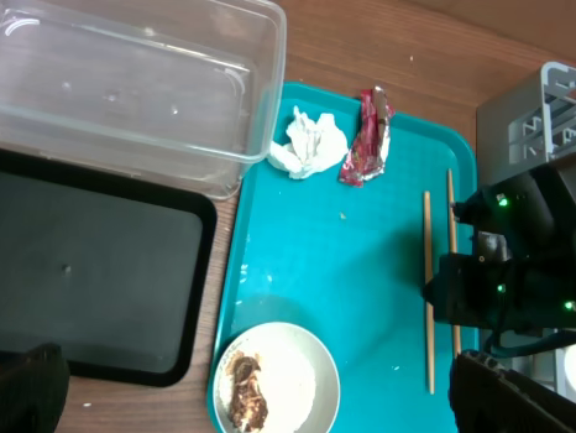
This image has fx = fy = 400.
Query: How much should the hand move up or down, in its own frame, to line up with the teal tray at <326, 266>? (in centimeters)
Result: 17.3cm down
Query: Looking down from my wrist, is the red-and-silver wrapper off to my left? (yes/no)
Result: no
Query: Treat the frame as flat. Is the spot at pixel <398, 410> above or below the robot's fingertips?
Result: below
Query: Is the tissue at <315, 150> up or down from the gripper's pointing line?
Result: down
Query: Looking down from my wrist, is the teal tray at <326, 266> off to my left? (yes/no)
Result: no
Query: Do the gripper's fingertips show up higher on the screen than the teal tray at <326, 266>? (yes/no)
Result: no
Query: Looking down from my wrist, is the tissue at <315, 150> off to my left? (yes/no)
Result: no
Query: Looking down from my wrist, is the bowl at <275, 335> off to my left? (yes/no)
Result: no
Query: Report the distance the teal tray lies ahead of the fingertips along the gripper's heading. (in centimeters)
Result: 32.0cm
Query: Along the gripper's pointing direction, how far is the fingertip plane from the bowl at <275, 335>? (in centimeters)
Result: 24.8cm
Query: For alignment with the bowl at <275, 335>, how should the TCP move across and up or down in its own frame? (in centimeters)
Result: 1.4cm right / 21.1cm down
